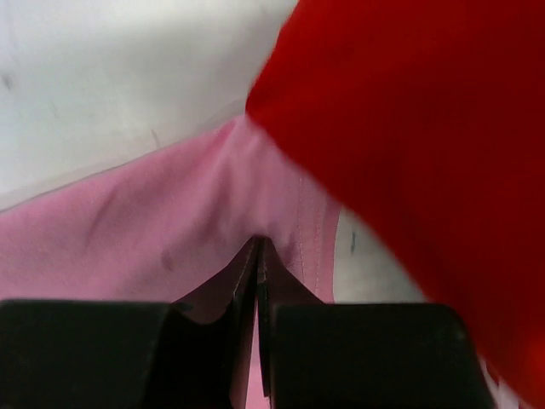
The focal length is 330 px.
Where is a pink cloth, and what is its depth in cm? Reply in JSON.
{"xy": [142, 230], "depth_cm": 13.5}
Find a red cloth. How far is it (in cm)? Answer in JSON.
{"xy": [410, 102], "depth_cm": 13.5}
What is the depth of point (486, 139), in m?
0.139
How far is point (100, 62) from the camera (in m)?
0.115
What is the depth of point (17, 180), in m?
0.120
